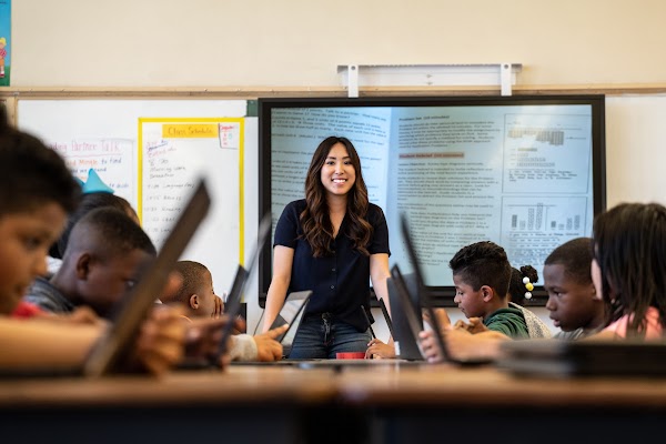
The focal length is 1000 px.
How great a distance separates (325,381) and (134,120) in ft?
13.6

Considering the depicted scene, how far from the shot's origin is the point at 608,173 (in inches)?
199

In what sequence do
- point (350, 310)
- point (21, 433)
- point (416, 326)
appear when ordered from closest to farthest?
1. point (21, 433)
2. point (416, 326)
3. point (350, 310)

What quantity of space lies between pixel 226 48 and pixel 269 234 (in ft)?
3.22

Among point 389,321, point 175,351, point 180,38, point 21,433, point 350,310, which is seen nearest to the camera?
point 21,433

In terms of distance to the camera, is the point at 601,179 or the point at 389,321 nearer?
the point at 389,321

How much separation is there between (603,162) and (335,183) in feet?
4.59

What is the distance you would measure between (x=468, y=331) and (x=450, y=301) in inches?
94.2

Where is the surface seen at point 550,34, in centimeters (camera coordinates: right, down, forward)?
(111, -96, 512)

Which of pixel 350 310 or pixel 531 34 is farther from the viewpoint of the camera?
pixel 531 34

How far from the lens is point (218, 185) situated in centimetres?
504

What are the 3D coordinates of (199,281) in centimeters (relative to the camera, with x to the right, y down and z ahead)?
(-48, 21, 359)

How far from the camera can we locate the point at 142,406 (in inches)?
36.9

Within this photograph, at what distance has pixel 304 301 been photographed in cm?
296

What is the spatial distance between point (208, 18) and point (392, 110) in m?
1.06

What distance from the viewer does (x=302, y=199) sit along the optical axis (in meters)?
4.75

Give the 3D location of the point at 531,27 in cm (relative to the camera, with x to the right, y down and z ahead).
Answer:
(101, -100, 512)

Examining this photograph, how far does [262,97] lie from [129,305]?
155 inches

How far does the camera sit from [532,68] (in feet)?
16.8

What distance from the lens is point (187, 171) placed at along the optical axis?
5.05 metres

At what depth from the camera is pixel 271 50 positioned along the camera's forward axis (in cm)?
510

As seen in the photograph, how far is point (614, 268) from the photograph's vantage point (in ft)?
7.11
